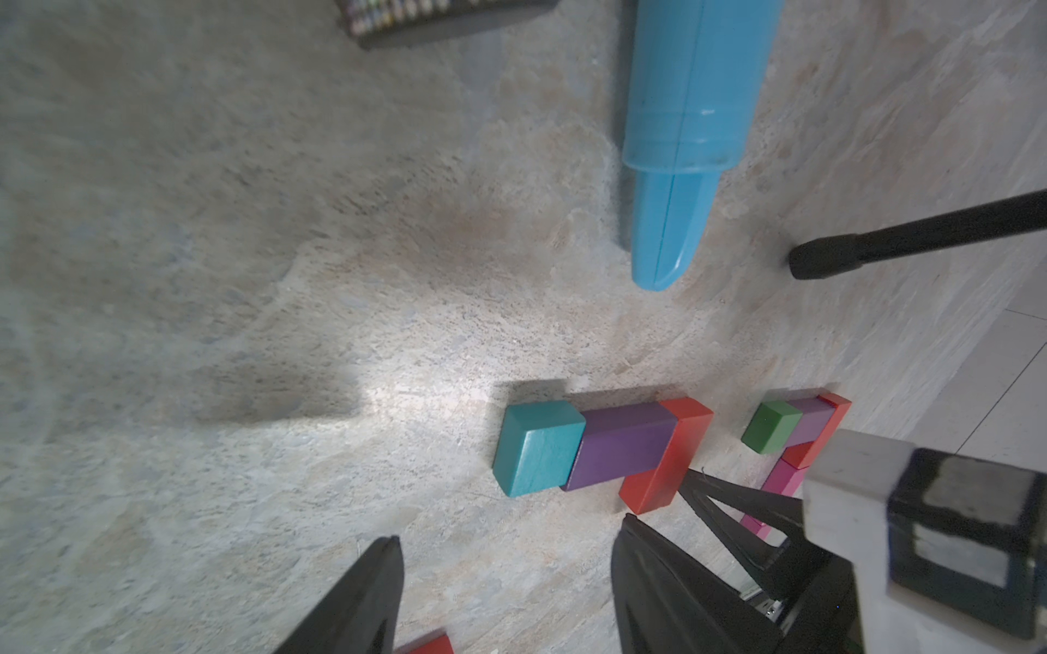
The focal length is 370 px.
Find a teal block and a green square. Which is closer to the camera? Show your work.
Teal block: at (543, 428), depth ≈ 13.2 cm
Green square: at (776, 418), depth ≈ 23.7 cm
Depths: 13.2 < 23.7
Closer to the camera: teal block
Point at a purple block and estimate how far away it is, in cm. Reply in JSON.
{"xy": [627, 434], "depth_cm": 15.7}
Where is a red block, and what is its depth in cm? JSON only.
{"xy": [649, 489], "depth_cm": 19.1}
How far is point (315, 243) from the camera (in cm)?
8.7
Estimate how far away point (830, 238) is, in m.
0.170
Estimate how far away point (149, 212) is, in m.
0.071
